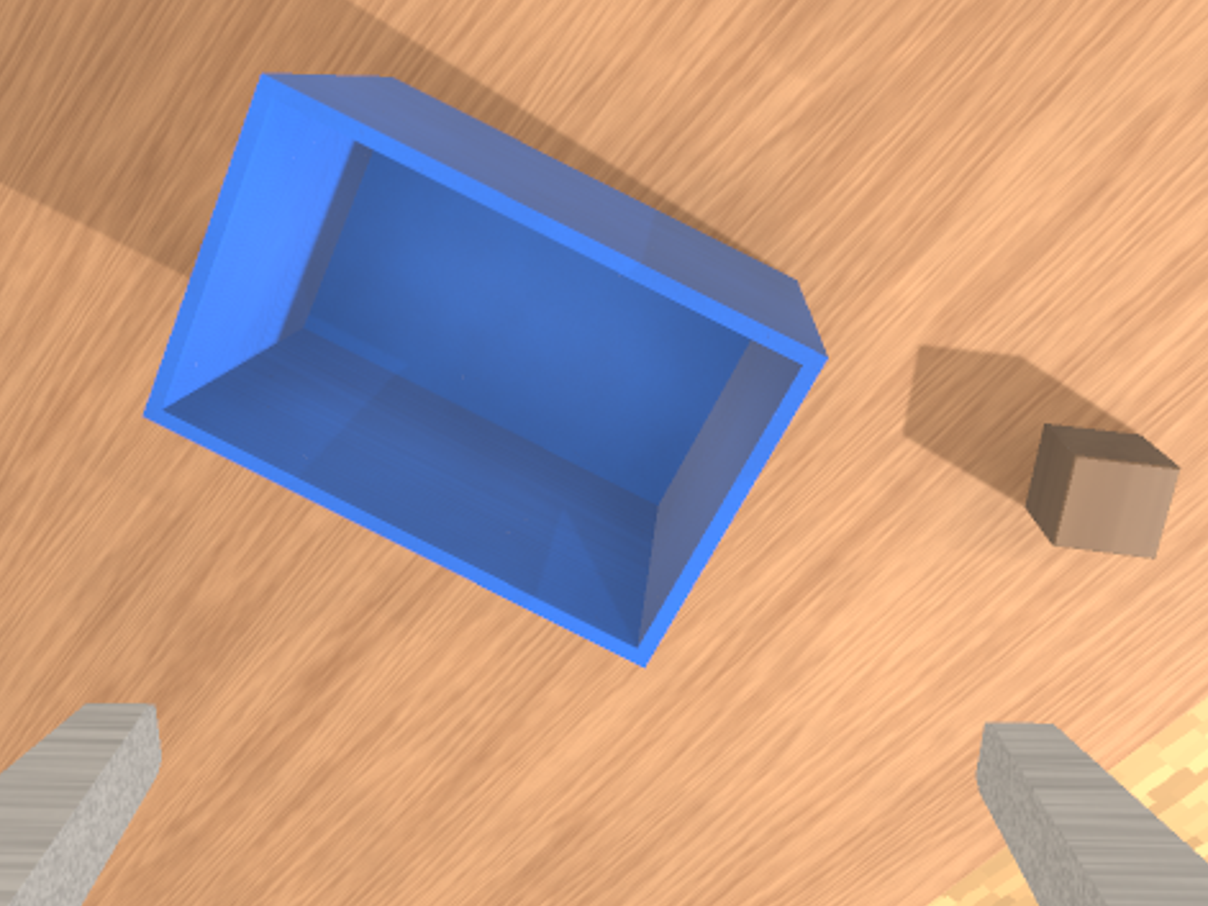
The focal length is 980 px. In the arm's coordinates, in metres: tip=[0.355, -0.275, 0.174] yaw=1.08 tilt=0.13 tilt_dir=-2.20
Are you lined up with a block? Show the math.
Block: at (1101, 491)
Spot straight below the gripper: (668, 306)
Gap right in the picture ≈ 0.113 m
Gap up in the picture ≈ -0.038 m
Picture right, in the arm's axes = (cos(yaw), sin(yaw)) = (cos(1.08), sin(1.08)) = (0.471, 0.882)
Picture up, in the arm's axes = (-sin(yaw), cos(yaw)) = (-0.882, 0.471)
Move = gap right × picture right + gap up × picture up = 0.113 × (0.471, 0.882) + (-0.038) × (-0.882, 0.471) = (0.087, 0.082) m
Target = tip + move = (0.355, -0.275) + (0.087, 0.082) = (0.442, -0.193) m
Distance to move = √(0.087² + 0.082²) = 0.120 m
Lined up (within 0.02 m)? 0.120 ≥ 0.02, so no
